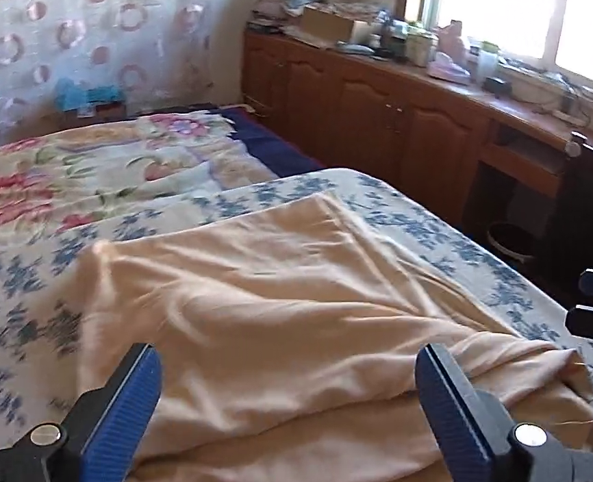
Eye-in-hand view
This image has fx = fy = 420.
Query: Point to a beige garment, then give the depth in m.
Result: (x=298, y=332), 0.26 metres
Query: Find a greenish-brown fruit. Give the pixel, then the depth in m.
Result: not in frame
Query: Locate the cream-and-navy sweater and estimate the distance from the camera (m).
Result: not in this picture
Query: Can you see the cabinets?
Result: yes
Query: Does the photo show a quilt?
Result: yes
